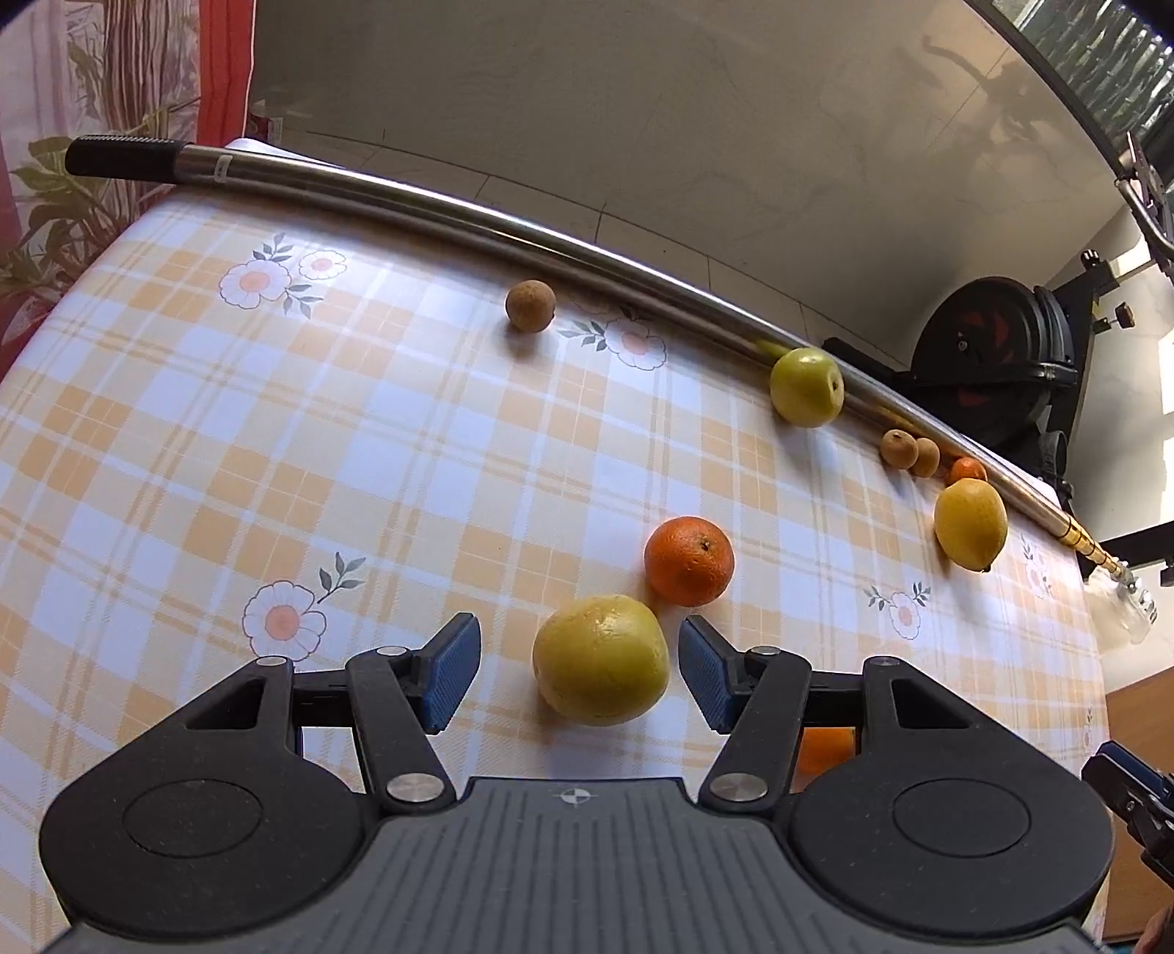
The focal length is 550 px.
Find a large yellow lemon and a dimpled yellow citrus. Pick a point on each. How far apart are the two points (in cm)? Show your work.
Large yellow lemon: at (968, 511), depth: about 29.5 cm
Dimpled yellow citrus: at (601, 654), depth: about 16.4 cm
Difference in the image plane: about 25.3 cm
Depth difference = 29.5 - 16.4 = 13.1 cm
Distance = sqrt(difference in the image plane^2 + depth difference^2) = sqrt(25.3^2 + 13.1^2) = 28.5 cm
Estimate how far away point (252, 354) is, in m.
0.214
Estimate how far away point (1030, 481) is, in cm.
46.8
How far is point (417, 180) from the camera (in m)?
1.083
